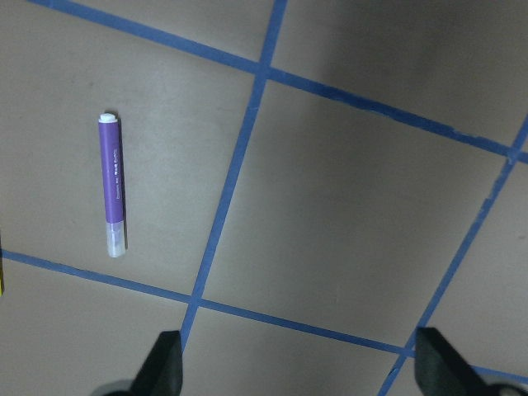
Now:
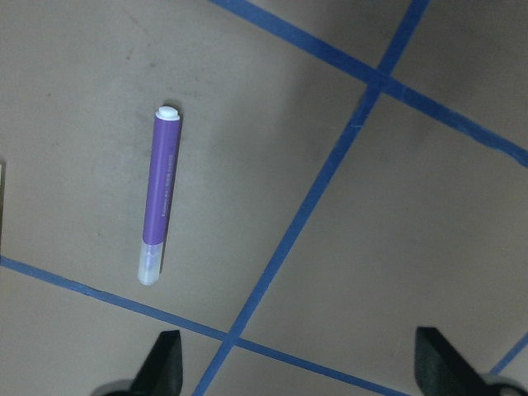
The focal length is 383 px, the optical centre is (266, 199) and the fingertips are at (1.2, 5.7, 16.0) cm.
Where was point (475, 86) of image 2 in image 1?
[339, 64]
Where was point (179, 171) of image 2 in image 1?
[125, 162]
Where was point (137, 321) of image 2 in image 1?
[115, 293]
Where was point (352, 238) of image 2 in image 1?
[274, 199]
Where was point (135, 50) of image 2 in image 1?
[77, 75]
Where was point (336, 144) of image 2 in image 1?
[242, 125]
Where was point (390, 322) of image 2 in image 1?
[325, 271]
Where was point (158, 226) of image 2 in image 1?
[116, 208]
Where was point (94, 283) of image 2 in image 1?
[76, 263]
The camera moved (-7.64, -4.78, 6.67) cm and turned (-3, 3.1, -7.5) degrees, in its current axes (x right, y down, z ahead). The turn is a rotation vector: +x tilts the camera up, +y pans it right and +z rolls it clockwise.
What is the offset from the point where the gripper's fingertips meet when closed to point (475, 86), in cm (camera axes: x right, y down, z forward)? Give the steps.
In image 1: (339, 64)
Lens distortion: small
Without the rotation = (339, 64) rotated by (3, -3.1, 7.5) degrees = (337, 52)
Shift in x = 337 - 475 = -138 px
Pixels from centre = 337 - 266 = 71 px
Depth = (focal length × move right - pixels from centre × move ahead) / shift = (383 × (-7.64) - 71 × 6.67) / (-138) = (-2926.12 - 473.57) / (-138) = -3399.69 / (-138) = 24.6 cm
Right of the camera = (x - centre x) × depth / focal length = (475 - 266) × 24.6 / 383 = 13.4 cm
Down from the camera = (y - centre y) × depth / focal length = (86 - 199) × 24.6 / 383 = -7.3 cm
From the fingertips = (right, down, depth) - fingertips = (13.4, -7.3, 24.6) - (1.2, 5.7, 16.0) = (12.2, -13.0, 8.6) cm
Between the fingers? no
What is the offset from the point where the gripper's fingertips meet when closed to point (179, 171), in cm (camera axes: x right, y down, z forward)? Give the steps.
In image 1: (125, 162)
Lens distortion: small
Without the rotation = (125, 162) rotated by (3, -3.1, 7.5) degrees = (107, 121)
Shift in x = 107 - 179 = -72 px
Pixels from centre = 107 - 266 = -159 px
Depth = (focal length × move right - pixels from centre × move ahead) / shift = (383 × (-7.64) - (-159) × 6.67) / (-72) = (-2926.12 - (-1060.53)) / (-72) = -1865.59 / (-72) = 25.9 cm
Right of the camera = (x - centre x) × depth / focal length = (179 - 266) × 25.9 / 383 = -5.9 cm
Down from the camera = (y - centre y) × depth / focal length = (171 - 199) × 25.9 / 383 = -1.9 cm
From the fingertips = (right, down, depth) - fingertips = (-5.9, -1.9, 25.9) - (1.2, 5.7, 16.0) = (-7.1, -7.6, 9.9) cm
Between the fingers? no
